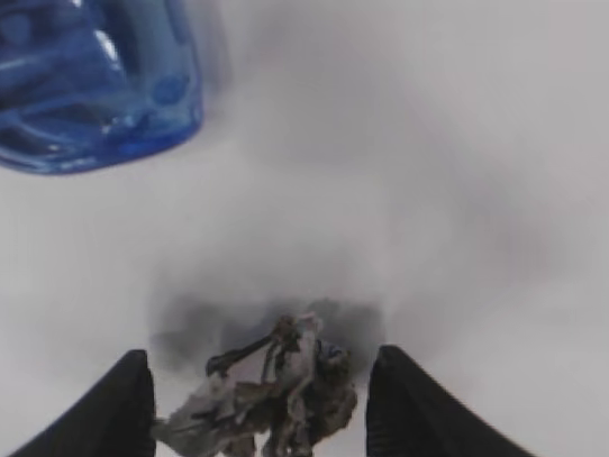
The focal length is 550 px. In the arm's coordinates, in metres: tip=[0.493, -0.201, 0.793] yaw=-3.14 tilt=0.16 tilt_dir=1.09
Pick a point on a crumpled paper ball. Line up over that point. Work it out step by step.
Crumpled paper ball: at (261, 416)
Spot straight below the gripper: (258, 364)
Offset right in the picture ≈ 0.002 m
Offset up in the picture ≈ 0.001 m
Picture right, in the arm's axes = (cos(yaw), sin(yaw)) = (cos(-3.14), sin(-3.14)) = (-1.000, -0.002)
Picture up, in the arm's axes = (-sin(yaw), cos(yaw)) = (0.002, -1.000)
Move = offset right · picture right + offset up · picture up = 0.002 · (-1.000, -0.002) + 0.001 · (0.002, -1.000) = (-0.002, -0.001) m
New position = tip + move = (0.493, -0.201) + (-0.002, -0.001) = (0.491, -0.202) m
Distance to move = √((-0.002)² + (-0.001)²) = 0.002 m
Lined up before the move (within 0.02 m)? 0.002 < 0.02, so yes
